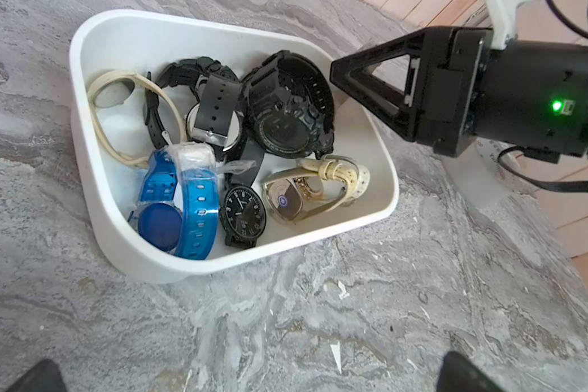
Along the approach axis, how far is the storage box near (x=380, y=162) ahead of the jaws? Measure in cm.
21.8 centimetres.
In order to align with the black watch near (x=286, y=109), should the arm translate left or right?
Right.
How far forward, along the gripper's axis, is the black watch near (x=286, y=109) from the tips of the jaws? Measure in cm.
19.3 centimetres.
Say whether the arm needs to shift left or right to align with the storage box near (x=380, y=162).
Right.
